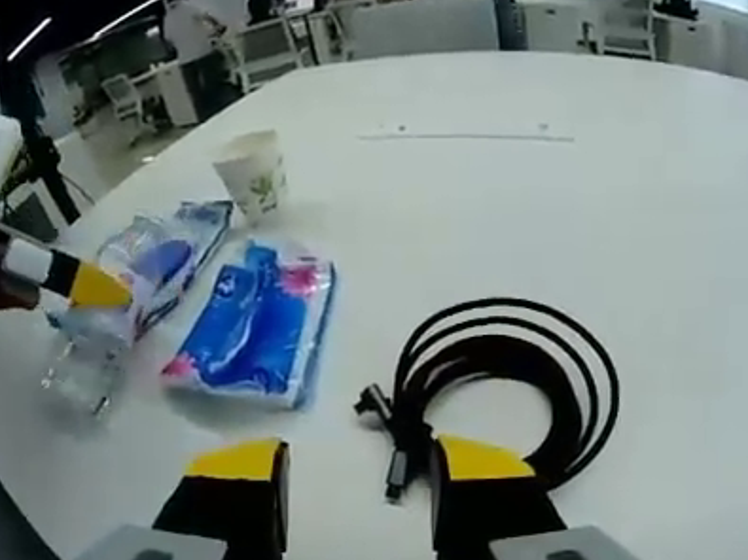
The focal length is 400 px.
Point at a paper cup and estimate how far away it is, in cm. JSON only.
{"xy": [250, 161], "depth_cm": 36.1}
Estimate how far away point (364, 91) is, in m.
0.742
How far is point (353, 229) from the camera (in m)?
0.361
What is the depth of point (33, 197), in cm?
149.4
